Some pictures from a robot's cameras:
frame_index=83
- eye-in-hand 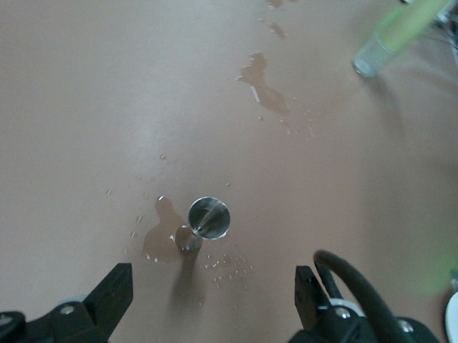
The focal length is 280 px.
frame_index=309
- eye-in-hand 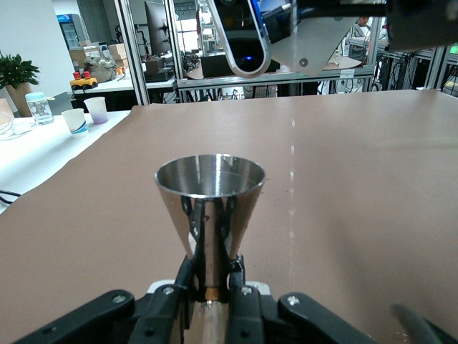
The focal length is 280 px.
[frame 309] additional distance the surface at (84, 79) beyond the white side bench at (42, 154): 95.4 cm.
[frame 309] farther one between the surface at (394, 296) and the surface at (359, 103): The surface at (359, 103).
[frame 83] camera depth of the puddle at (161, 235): 39.2 cm.
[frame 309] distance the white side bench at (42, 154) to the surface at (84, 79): 116.9 cm.
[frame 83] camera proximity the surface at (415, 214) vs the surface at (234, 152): The surface at (234, 152).
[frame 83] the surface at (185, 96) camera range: 49.8 cm.
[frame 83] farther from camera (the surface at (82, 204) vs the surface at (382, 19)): The surface at (382, 19).
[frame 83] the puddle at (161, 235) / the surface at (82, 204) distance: 11.3 cm.
